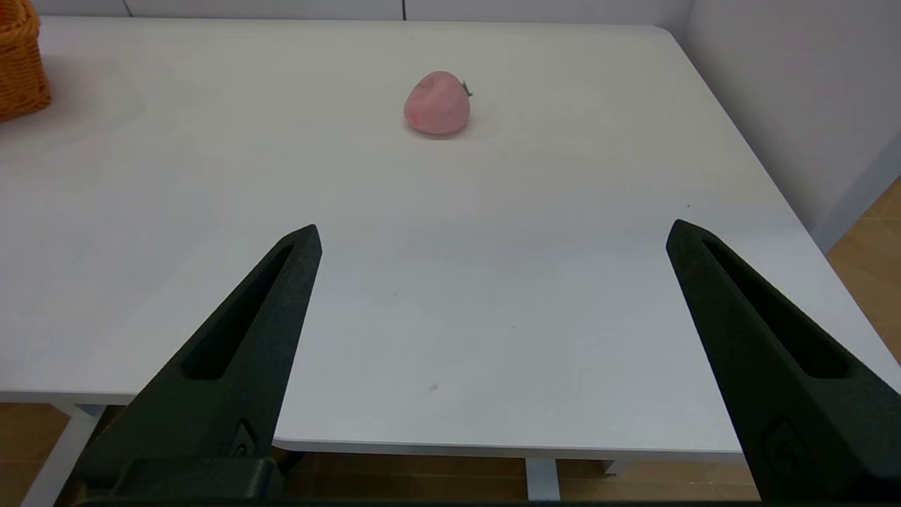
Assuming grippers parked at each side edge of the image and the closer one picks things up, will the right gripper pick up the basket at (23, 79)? no
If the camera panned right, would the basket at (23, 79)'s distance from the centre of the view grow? yes
